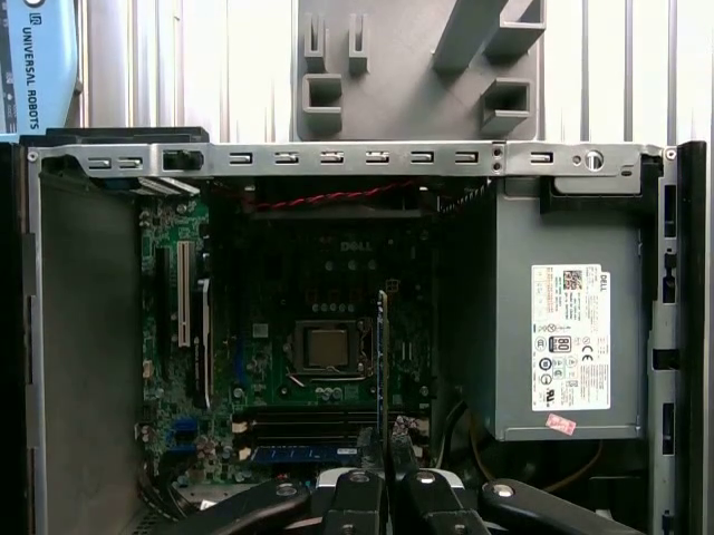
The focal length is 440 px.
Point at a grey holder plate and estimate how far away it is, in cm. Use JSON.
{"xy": [373, 80], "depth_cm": 37.7}
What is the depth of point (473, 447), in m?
0.350
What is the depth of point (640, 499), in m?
0.233
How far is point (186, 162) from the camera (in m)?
0.213
